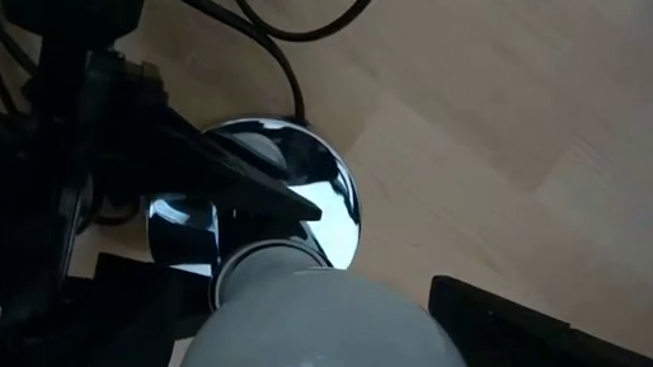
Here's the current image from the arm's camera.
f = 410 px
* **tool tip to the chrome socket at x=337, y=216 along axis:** 9 centimetres
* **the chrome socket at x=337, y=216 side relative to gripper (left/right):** right
